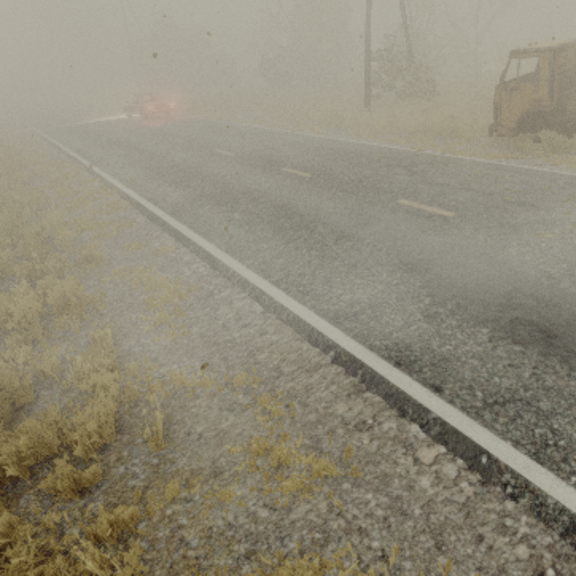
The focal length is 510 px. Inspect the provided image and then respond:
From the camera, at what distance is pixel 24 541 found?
4.61m

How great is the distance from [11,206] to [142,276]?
7.03m

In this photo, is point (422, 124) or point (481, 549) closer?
point (481, 549)

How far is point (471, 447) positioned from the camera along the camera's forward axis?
425 centimetres

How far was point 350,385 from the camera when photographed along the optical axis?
5473 millimetres

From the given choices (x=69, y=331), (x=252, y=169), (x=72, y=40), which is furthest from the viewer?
(x=72, y=40)

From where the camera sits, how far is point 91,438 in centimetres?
536

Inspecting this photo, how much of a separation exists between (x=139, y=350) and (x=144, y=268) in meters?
2.78

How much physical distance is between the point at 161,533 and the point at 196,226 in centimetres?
743

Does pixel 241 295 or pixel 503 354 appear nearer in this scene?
pixel 503 354

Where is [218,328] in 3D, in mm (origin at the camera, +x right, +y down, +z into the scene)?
(-910, 542, 7183)

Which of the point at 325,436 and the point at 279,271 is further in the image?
the point at 279,271

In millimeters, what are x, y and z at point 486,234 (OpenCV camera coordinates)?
(3175, -858, 7774)

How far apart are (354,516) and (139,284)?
6.17 metres

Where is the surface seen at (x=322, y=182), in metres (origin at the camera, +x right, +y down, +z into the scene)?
(0.87, -2.57, 12.17)

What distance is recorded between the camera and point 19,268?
32.6 ft

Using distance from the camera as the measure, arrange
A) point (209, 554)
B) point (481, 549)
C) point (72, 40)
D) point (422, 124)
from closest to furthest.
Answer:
point (481, 549), point (209, 554), point (422, 124), point (72, 40)

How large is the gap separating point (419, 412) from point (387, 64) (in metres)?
22.1

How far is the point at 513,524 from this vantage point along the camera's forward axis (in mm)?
3670

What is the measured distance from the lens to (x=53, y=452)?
18.0 ft

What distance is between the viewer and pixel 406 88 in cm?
2326
